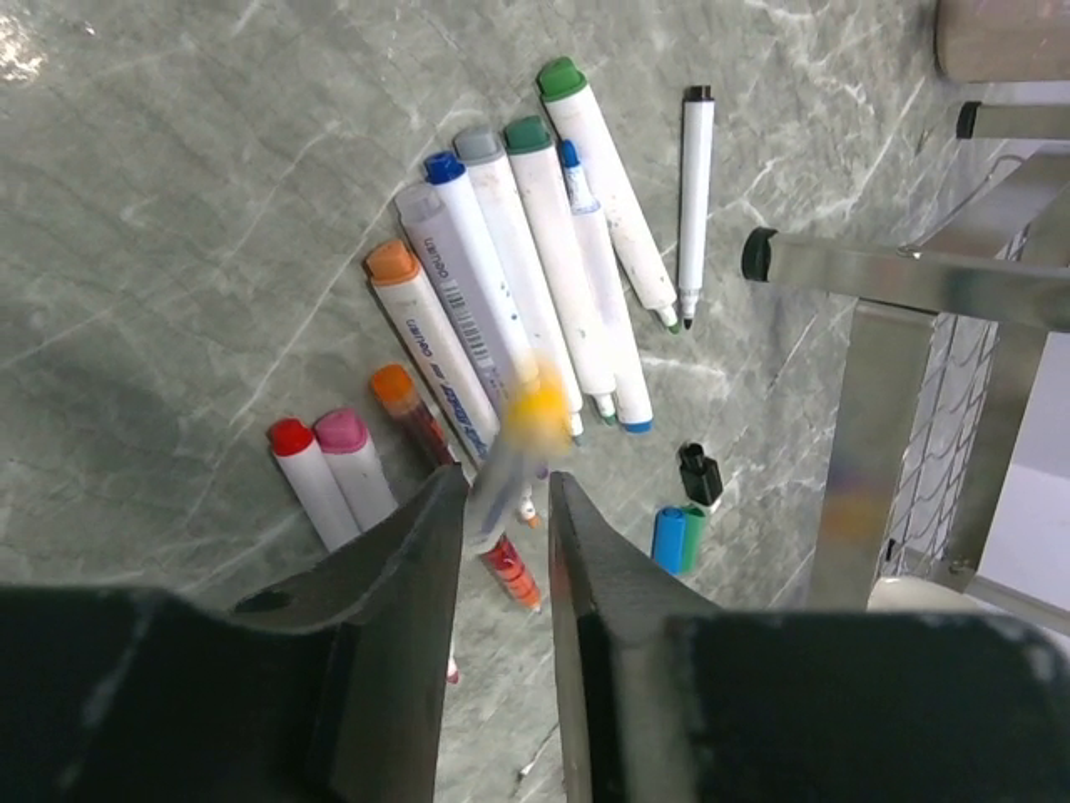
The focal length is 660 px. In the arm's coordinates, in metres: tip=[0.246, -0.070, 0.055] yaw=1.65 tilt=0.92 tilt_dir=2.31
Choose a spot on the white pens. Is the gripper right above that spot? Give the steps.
White pens: pixel (535, 250)
Where the gripper would land: (404, 433)
Offset right in the picture: about 0.046 m
Offset up in the picture: about 0.044 m
Picture right, in the arm's axes = (cos(yaw), sin(yaw)) = (cos(1.65), sin(1.65)) = (-0.079, 0.997)
Picture up, in the arm's axes = (-sin(yaw), cos(yaw)) = (-0.997, -0.079)
Move = offset right * picture right + offset up * picture up = 0.046 * (-0.079, 0.997) + 0.044 * (-0.997, -0.079) = (-0.048, 0.042) m
Target = tip + move = (0.246, -0.070) + (-0.048, 0.042) = (0.198, -0.028) m
Distance to move = sqrt((-0.048)^2 + 0.042^2) = 0.064 m
Lined up (within 0.02 m)? 0.064 >= 0.02, so no
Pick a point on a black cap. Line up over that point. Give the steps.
Black cap: pixel (699, 475)
Where the gripper would land: (404, 433)
Offset right in the picture: about 0.147 m
Offset up in the picture: about -0.064 m
Picture right, in the arm's axes = (cos(yaw), sin(yaw)) = (cos(1.65), sin(1.65)) = (-0.079, 0.997)
Picture up, in the arm's axes = (-sin(yaw), cos(yaw)) = (-0.997, -0.079)
Move = offset right * picture right + offset up * picture up = 0.147 * (-0.079, 0.997) + (-0.064) * (-0.997, -0.079) = (0.052, 0.152) m
Target = tip + move = (0.246, -0.070) + (0.052, 0.152) = (0.298, 0.082) m
Distance to move = sqrt(0.052^2 + 0.152^2) = 0.161 m
Lined up before the move (within 0.02 m)? 0.161 >= 0.02, so no
